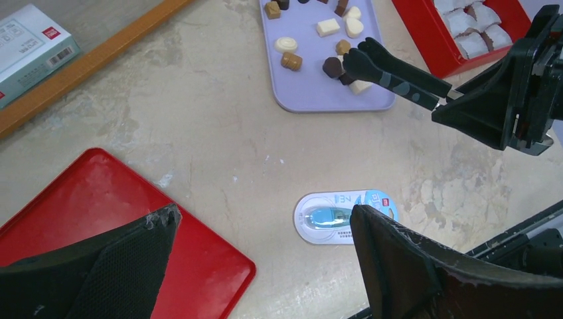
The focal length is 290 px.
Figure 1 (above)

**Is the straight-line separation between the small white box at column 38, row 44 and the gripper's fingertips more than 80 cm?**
no

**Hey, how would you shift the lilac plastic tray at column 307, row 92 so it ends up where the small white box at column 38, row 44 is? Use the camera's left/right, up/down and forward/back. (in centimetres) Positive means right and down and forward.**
(-30.1, -1.7, -14.4)

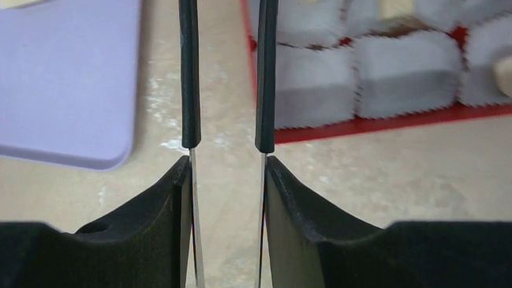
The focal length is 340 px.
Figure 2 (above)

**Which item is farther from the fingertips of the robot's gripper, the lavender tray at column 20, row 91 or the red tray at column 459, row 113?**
lavender tray

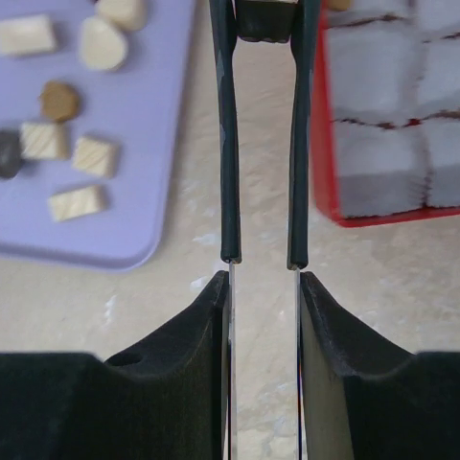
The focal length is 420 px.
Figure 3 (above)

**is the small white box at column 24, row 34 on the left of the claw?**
yes

